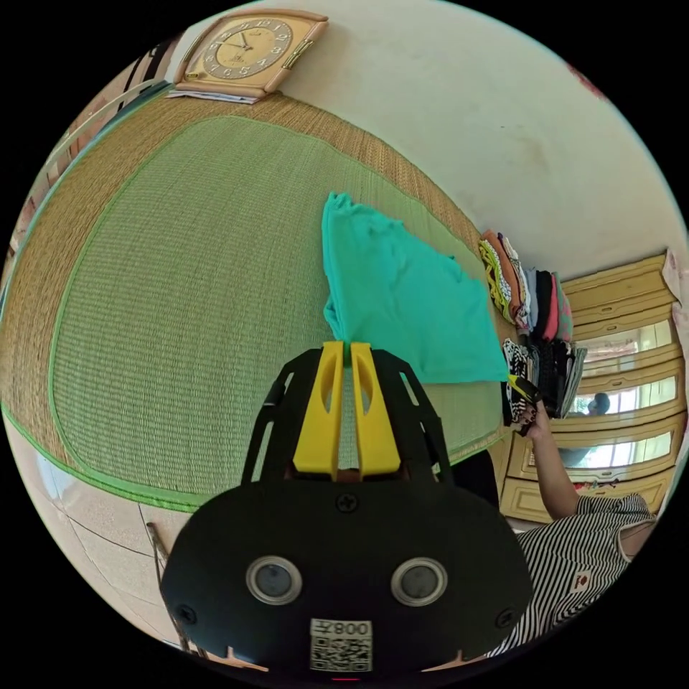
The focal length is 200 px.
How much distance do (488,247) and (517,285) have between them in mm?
276

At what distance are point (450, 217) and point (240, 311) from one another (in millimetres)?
995

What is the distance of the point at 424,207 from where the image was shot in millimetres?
633

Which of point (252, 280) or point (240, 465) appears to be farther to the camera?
point (252, 280)

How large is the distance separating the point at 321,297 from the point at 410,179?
734mm

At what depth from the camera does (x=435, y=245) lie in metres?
0.618

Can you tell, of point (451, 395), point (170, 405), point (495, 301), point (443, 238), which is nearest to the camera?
point (170, 405)

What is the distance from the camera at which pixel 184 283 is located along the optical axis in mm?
237

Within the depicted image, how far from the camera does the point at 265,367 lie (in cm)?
29.3

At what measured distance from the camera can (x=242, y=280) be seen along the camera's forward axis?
0.289m

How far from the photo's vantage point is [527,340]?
3.602 ft

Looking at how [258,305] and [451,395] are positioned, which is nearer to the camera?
[258,305]

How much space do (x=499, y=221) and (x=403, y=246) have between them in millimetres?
1026

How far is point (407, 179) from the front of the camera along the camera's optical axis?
2.002 feet

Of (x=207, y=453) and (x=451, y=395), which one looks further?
(x=451, y=395)

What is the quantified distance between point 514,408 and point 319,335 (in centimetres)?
100.7

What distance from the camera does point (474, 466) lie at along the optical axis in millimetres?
547

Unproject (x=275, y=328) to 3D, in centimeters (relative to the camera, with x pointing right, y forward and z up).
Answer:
(-11.3, 31.0, 3.5)

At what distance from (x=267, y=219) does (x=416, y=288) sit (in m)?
0.370

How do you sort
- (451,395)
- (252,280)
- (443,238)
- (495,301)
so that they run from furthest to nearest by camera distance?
(495,301) > (443,238) > (451,395) > (252,280)

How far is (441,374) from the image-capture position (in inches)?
19.45

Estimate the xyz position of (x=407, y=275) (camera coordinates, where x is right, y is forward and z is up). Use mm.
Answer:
(147, 462, 182)

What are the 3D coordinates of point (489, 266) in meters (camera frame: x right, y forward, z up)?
(0.779, 0.892, 0.457)
